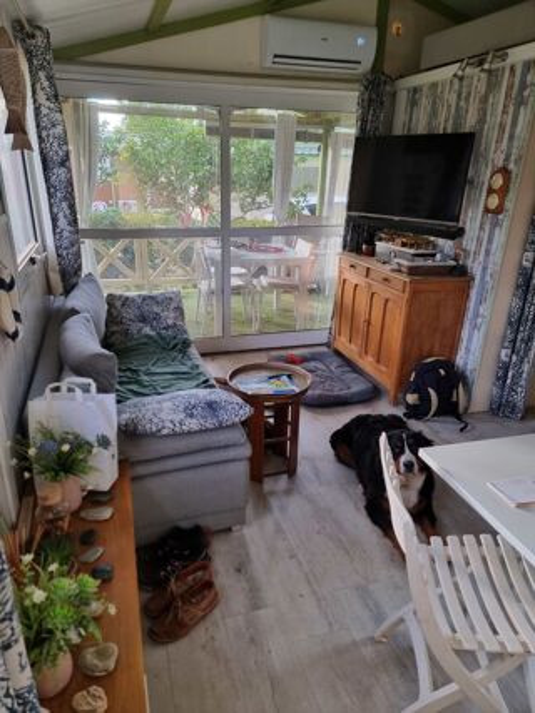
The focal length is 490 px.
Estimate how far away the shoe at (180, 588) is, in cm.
184.8
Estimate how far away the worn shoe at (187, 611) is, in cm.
180.6
